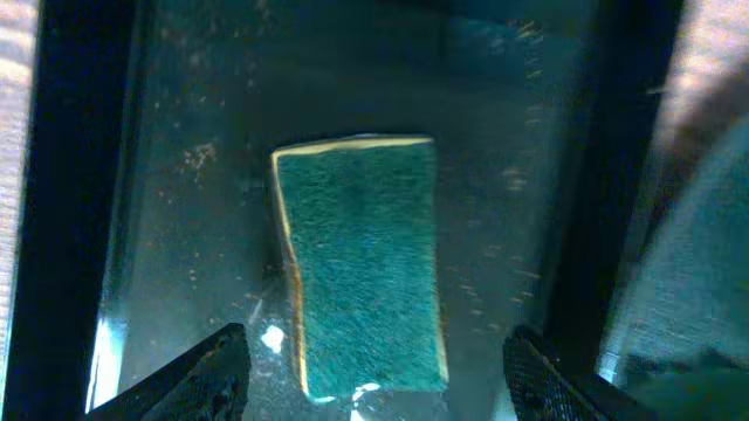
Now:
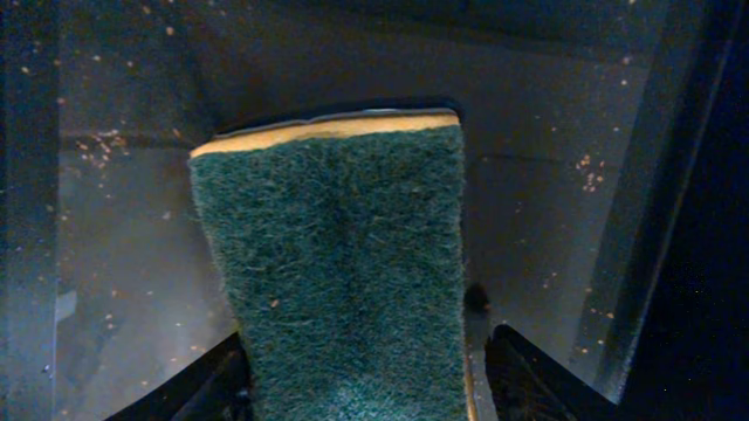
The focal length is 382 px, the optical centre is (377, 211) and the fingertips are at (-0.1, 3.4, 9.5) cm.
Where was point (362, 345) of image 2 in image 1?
[370, 280]
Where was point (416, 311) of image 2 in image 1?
[405, 255]
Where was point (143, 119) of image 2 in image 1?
[227, 137]
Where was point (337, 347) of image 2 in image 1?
[355, 281]
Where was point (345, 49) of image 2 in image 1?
[355, 87]
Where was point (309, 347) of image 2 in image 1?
[338, 278]
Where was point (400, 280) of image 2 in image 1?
[396, 234]
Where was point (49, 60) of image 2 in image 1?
[174, 99]
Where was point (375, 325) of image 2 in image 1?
[379, 266]
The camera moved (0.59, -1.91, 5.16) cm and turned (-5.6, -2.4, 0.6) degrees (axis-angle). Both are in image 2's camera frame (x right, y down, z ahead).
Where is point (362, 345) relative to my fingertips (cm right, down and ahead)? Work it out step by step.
Same point in image 1: (370, 280)
Lens distortion: small
With the camera's turn undone = (370, 280) rotated by (5.6, 2.4, -0.6) degrees = (387, 242)
Disparity in y = 242 − 345 = -103 px
Pixels from centre = 242 − 211 = 31 px
Depth = (focal length × move down − pixels from centre × move ahead) ÷ disparity = (382 × (-1.91) − 31 × 5.16) ÷ (-103) = (-729.62 − 159.96) ÷ (-103) = -889.58 ÷ (-103) = 8.6 cm
Right of the camera = (x − centre x) × depth ÷ focal length = (362 − 377) × 8.6 ÷ 382 = -0.3 cm
Down from the camera = (y − centre y) × depth ÷ focal length = (345 − 211) × 8.6 ÷ 382 = 3.0 cm
Offset = (right, down, depth) − fingertips = (-0.3, 3.0, 8.6) − (-0.1, 3.4, 9.5) = (-0.2, -0.4, -0.9) cm
Would the fingertips close on that exact spot? yes
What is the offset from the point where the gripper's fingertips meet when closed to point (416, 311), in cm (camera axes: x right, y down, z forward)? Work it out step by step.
Same point in image 1: (405, 255)
Lens distortion: small
With the camera's turn undone = (405, 255) rotated by (5.6, 2.4, -0.6) degrees = (421, 217)
Disparity in y = 217 − 311 = -94 px
Pixels from centre = 217 − 211 = 6 px
Depth = (focal length × move down − pixels from centre × move ahead) ÷ disparity = (382 × (-1.91) − 6 × 5.16) ÷ (-94) = (-729.62 − 30.96) ÷ (-94) = -760.58 ÷ (-94) = 8.1 cm
Right of the camera = (x − centre x) × depth ÷ focal length = (416 − 377) × 8.1 ÷ 382 = 0.8 cm
Down from the camera = (y − centre y) × depth ÷ focal length = (311 − 211) × 8.1 ÷ 382 = 2.1 cm
Offset = (right, down, depth) − fingertips = (0.8, 2.1, 8.1) − (-0.1, 3.4, 9.5) = (0.9, -1.3, -1.4) cm
Would the fingertips close on that exact spot? maybe
